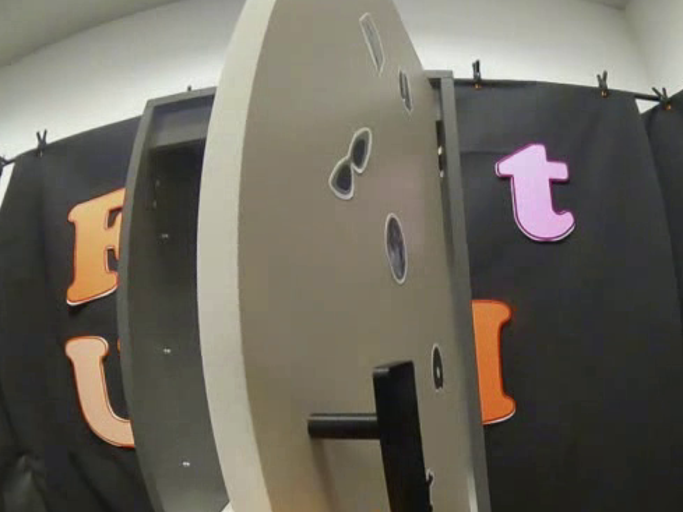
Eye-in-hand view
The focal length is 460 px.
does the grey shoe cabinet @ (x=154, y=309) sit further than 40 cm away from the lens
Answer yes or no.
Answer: Yes.
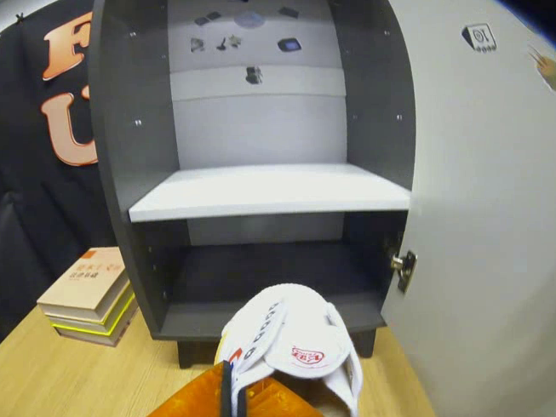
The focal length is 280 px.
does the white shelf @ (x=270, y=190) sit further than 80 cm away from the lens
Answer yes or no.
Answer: No.
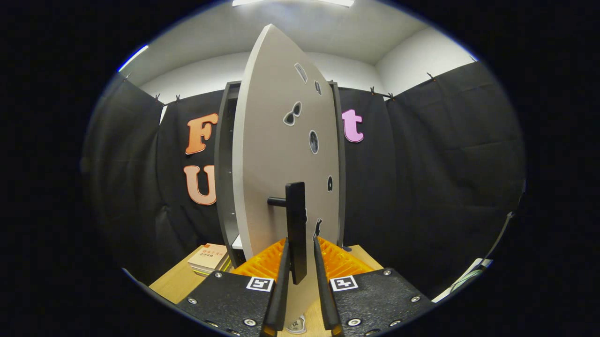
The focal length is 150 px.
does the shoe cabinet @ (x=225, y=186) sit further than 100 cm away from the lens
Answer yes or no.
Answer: No.
